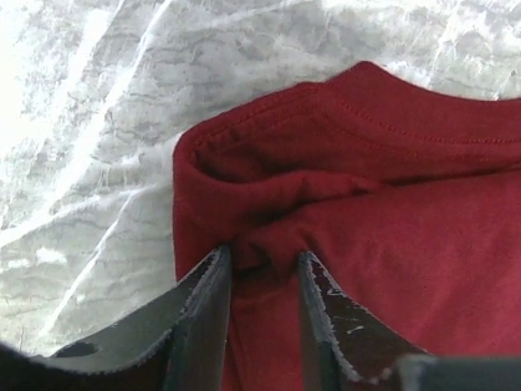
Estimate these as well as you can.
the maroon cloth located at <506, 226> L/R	right
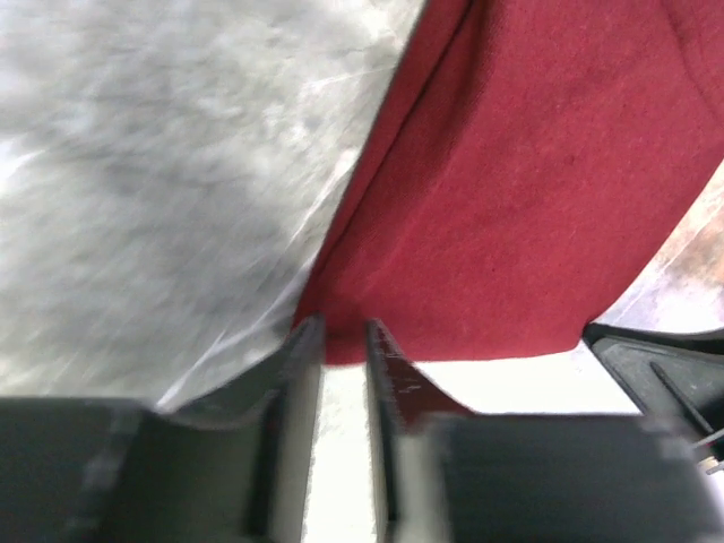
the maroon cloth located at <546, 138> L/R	right
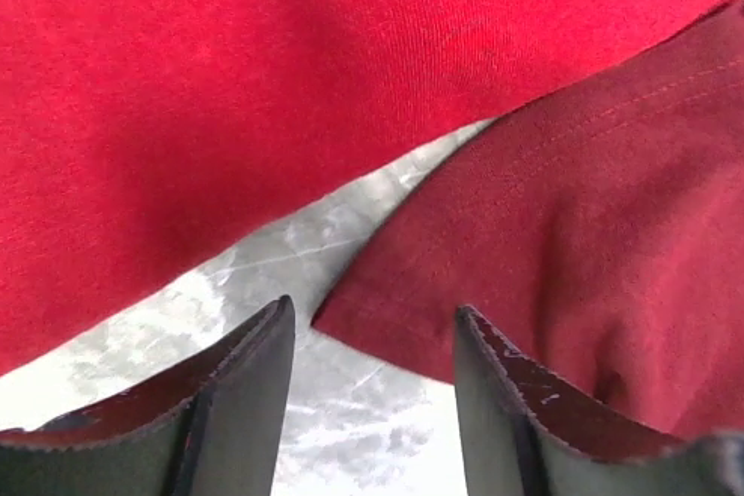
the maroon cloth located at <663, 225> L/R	right
